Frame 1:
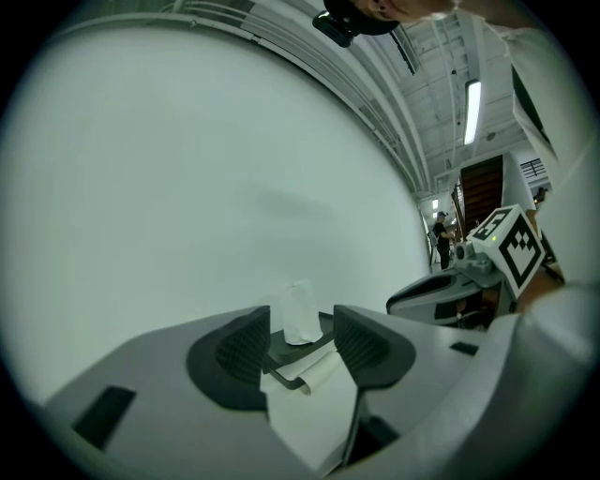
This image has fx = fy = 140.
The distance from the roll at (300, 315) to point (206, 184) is 0.286 m.
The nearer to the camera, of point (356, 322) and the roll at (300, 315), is point (356, 322).
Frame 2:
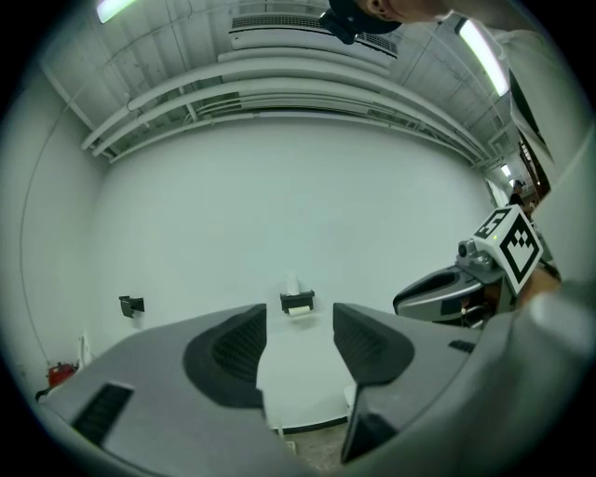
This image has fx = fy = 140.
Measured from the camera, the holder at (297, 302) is 0.645 m away.
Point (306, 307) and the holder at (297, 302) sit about 0.054 m from each other.
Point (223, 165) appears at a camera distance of 0.867 m.
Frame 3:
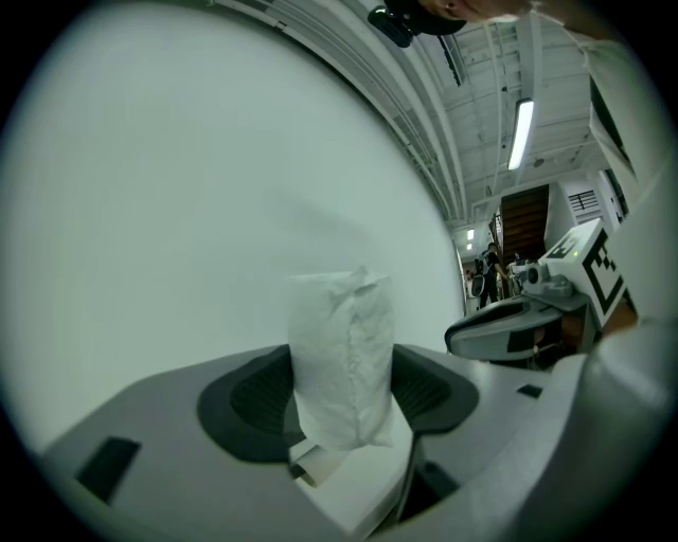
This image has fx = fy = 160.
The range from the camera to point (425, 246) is 1.008 m.
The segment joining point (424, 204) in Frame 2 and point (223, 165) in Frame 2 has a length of 1.673 m.
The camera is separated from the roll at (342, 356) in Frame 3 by 0.072 m.
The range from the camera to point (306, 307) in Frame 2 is 0.618 m.
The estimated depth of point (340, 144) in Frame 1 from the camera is 0.684 m.
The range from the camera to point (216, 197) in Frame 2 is 0.805 m.
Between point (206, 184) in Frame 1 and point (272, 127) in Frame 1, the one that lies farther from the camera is point (272, 127) in Frame 1.
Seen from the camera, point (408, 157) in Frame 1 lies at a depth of 1.659 m.
